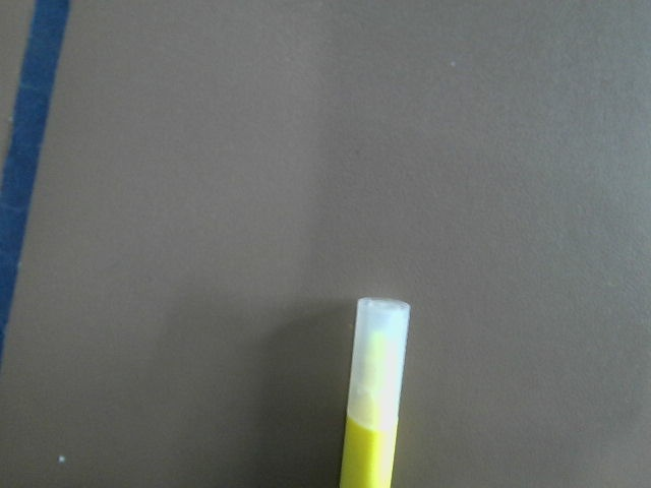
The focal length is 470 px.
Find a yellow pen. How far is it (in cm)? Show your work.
Pixel: (382, 317)
Edges: (349, 391), (399, 396)
Span in the image = sqrt((399 - 349)^2 + (396 - 391)^2) = 50 px
Actual span ≈ 1.5 cm
Depth = focal length * actual span / span in the image = 470 * 1.5 / 50 = 14.1 cm
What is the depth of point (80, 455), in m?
0.149
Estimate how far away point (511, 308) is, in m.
0.147
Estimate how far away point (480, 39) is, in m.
0.138
